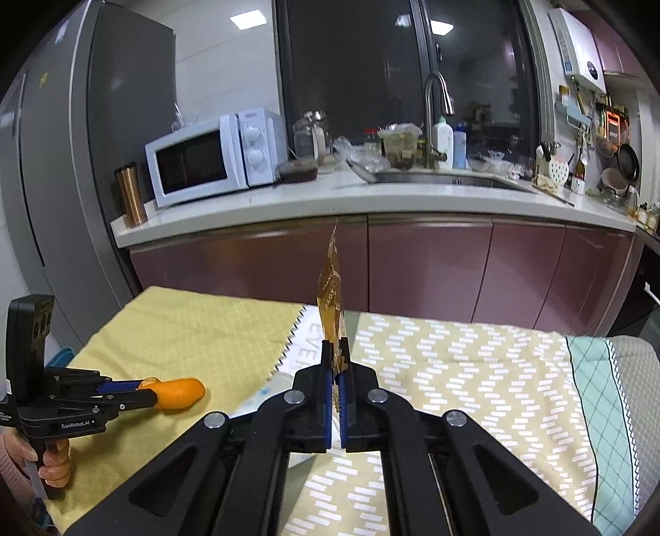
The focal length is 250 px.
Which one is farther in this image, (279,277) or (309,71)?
(309,71)

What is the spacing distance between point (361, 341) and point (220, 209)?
0.50m

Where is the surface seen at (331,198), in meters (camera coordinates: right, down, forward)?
(0.001, -0.194, 0.542)

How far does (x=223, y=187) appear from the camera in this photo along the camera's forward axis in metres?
0.70

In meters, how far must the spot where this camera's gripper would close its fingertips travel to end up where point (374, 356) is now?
0.14

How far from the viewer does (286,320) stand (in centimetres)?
31.2

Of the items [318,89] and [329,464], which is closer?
[329,464]

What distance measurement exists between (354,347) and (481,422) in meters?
0.16

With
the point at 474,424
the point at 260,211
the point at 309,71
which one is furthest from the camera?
the point at 309,71

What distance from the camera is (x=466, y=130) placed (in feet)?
2.96

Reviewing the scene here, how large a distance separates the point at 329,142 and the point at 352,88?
0.38m

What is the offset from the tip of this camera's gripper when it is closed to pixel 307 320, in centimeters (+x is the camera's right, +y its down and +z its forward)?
(-3.0, 0.6, 17.8)

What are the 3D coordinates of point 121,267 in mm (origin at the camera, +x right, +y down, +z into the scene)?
(-688, -57, 615)

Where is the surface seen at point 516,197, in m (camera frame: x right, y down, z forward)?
(0.518, -0.246, 0.541)

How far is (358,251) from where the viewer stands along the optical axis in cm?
60.9

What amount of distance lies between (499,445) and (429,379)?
0.19 m

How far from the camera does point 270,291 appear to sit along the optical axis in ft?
2.21

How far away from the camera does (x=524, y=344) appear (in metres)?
0.22

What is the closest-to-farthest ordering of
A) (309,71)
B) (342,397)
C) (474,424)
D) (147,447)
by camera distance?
(474,424), (342,397), (147,447), (309,71)

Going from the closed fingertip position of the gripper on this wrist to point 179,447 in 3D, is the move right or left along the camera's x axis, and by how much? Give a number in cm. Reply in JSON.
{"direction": "left", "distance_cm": 4.3}

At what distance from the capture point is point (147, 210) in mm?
674

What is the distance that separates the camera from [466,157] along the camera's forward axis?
95.8 centimetres

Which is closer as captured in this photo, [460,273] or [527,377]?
[527,377]

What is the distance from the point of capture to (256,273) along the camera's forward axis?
64.6 centimetres

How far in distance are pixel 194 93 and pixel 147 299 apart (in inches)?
40.32

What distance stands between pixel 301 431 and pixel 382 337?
0.22 meters

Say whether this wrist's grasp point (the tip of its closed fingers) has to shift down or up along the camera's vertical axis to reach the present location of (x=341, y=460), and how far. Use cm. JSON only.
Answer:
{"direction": "down", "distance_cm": 10.6}
